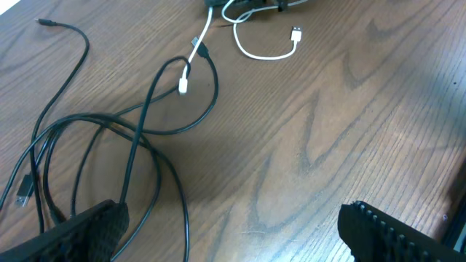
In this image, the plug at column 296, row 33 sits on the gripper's right.
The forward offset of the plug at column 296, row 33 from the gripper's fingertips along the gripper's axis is 12.7 inches.
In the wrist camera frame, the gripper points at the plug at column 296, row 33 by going up.
